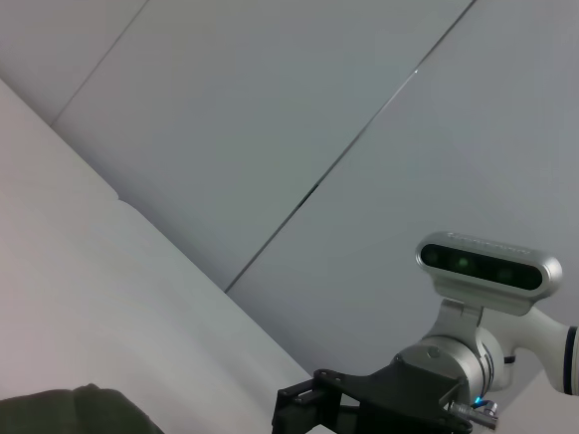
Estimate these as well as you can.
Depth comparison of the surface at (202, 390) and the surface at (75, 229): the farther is the surface at (75, 229).
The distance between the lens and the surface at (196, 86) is nine hundred twenty-six millimetres.
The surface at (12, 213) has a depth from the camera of five hundred eighty millimetres.
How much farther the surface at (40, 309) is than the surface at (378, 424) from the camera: one hundred thirty-five millimetres.
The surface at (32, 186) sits six hundred seventy-six millimetres from the camera.
